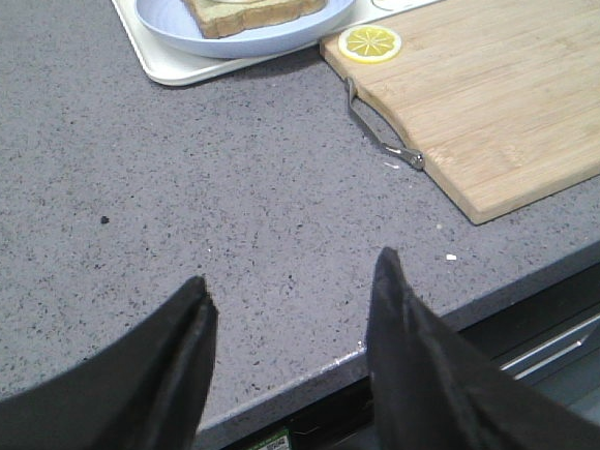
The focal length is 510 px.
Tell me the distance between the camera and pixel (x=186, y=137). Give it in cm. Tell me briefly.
Close to 41.7cm.
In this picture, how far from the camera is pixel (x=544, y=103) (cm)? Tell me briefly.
Somewhere near 39.2cm.
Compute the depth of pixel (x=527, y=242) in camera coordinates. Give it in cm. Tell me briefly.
Looks like 33.3cm.
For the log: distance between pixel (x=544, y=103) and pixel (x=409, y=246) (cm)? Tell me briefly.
Around 17.0cm.
